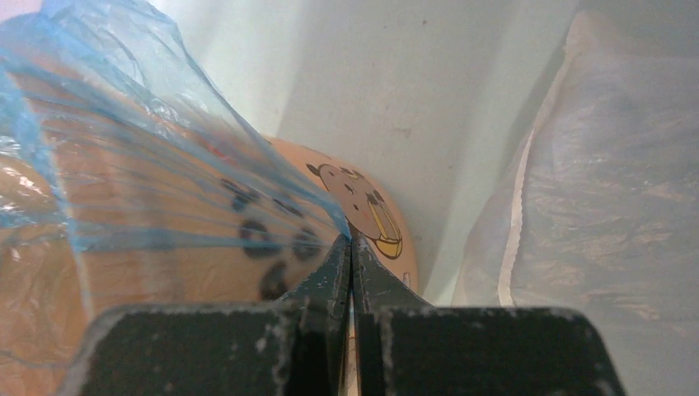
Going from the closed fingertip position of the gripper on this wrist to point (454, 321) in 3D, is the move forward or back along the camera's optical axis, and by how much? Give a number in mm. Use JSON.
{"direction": "back", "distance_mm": 116}

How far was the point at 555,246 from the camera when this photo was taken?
0.168 m

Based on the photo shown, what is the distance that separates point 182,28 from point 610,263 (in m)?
0.505

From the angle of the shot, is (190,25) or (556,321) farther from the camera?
(190,25)

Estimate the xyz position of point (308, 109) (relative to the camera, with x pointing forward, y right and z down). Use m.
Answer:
(0.350, -0.043, -0.087)

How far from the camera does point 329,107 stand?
339 mm

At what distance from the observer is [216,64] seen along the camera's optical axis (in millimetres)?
416

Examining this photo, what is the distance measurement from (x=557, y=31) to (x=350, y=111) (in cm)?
17.0

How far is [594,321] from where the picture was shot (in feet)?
0.487

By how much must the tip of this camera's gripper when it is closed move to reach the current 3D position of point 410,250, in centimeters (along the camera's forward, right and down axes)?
(12.2, 4.6, 2.3)

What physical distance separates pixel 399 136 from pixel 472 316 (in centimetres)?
27.8

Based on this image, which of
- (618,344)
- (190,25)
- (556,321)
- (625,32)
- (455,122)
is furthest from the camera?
(190,25)

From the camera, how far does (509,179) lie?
0.199m

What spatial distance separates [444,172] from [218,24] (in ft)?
1.062

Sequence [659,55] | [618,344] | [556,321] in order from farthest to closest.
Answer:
[659,55], [618,344], [556,321]

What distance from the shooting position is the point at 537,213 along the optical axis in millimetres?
179

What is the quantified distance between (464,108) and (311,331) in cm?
26.8

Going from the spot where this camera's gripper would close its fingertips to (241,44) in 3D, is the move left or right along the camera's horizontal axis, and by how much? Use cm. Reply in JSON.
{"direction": "left", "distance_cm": 12.3}

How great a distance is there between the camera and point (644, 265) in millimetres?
146

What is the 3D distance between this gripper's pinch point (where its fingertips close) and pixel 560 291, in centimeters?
10.0

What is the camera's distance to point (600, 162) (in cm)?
16.6

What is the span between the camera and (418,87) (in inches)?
11.63

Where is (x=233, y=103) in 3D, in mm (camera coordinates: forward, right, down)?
(402, -135, -107)

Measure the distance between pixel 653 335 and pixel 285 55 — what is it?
0.356 m

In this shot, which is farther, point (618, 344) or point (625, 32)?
point (625, 32)

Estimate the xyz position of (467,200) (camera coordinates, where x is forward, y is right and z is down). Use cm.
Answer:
(27.5, 8.9, 0.1)

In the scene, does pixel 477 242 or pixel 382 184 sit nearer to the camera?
pixel 477 242
